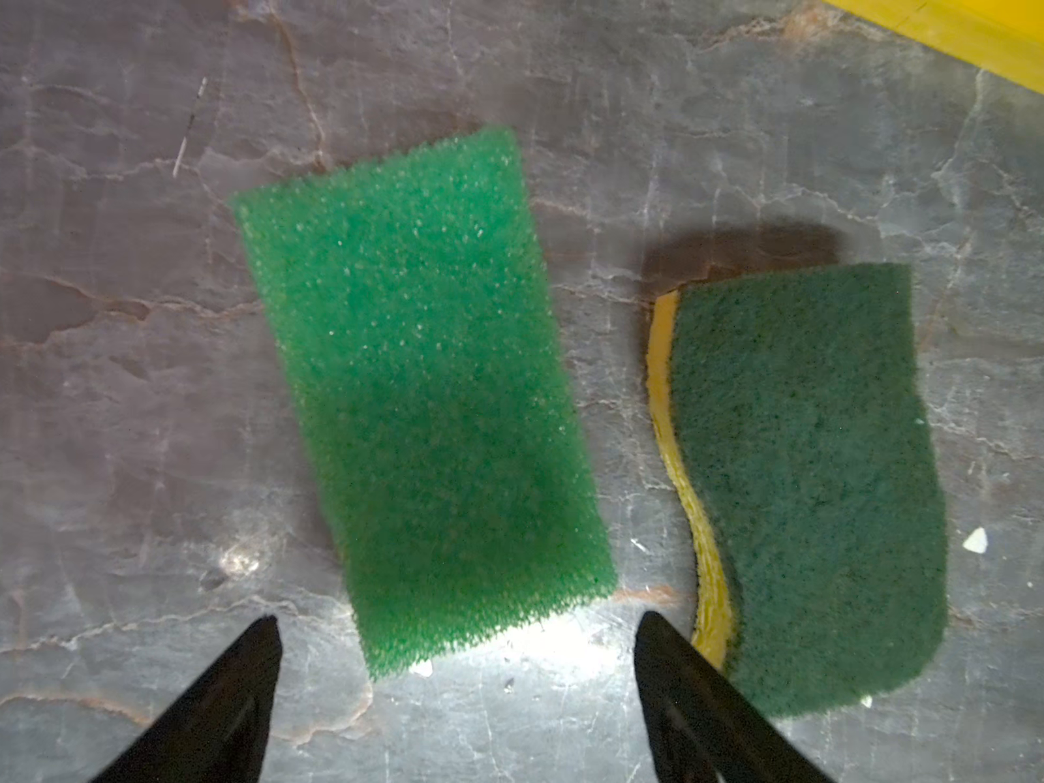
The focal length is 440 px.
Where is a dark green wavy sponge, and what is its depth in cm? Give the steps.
Pixel: (394, 251)
Edges: (371, 163), (506, 626)
Size in the image = sqrt((506 - 371)^2 + (626 - 163)^2) = 482 px
Actual size: about 11.2 cm
Distance = focal length * actual size / size in the image = 440 * 11.2 / 482 = 10.2 cm
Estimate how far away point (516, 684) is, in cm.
13.6
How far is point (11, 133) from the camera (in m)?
0.111
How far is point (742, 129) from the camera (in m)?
0.131
